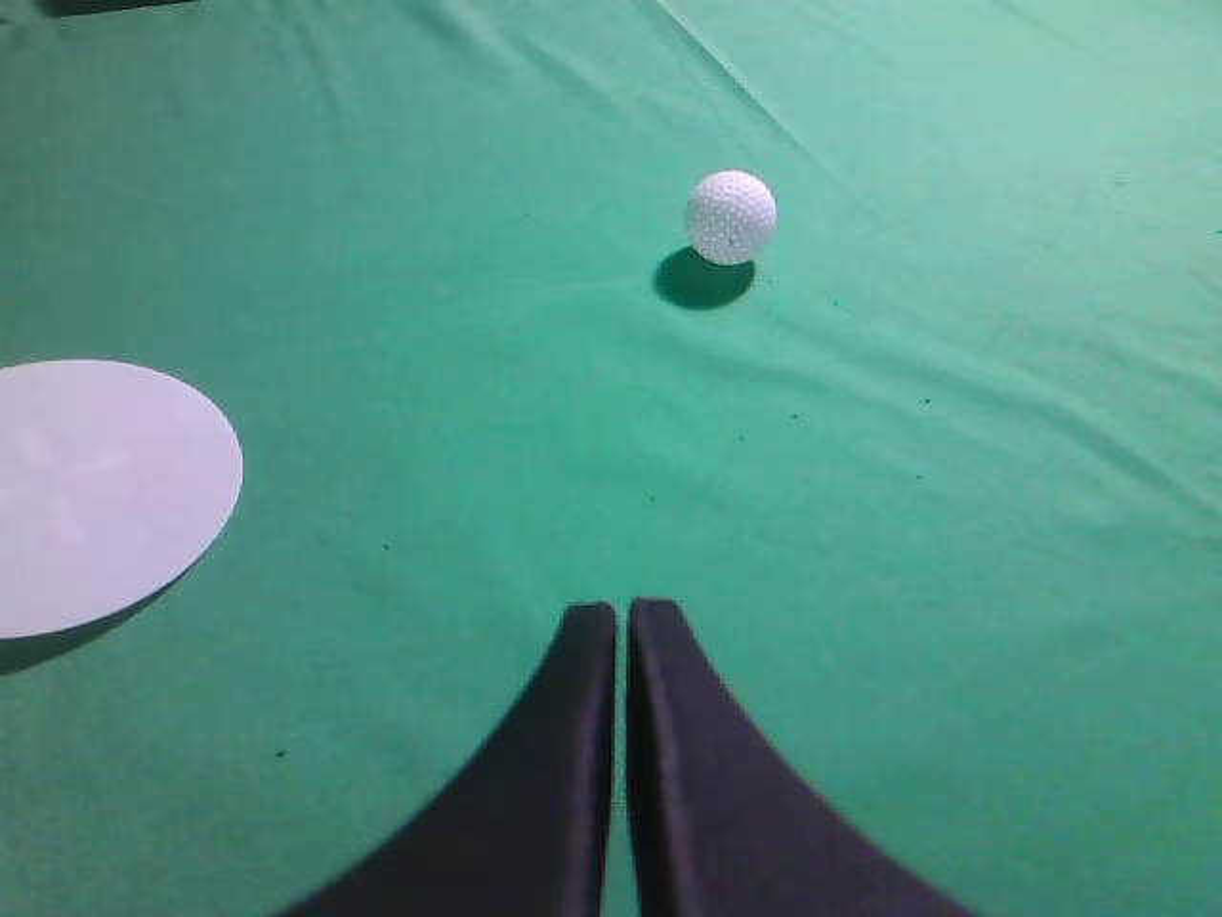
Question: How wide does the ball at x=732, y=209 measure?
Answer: Around 1.5 inches, I'd say.

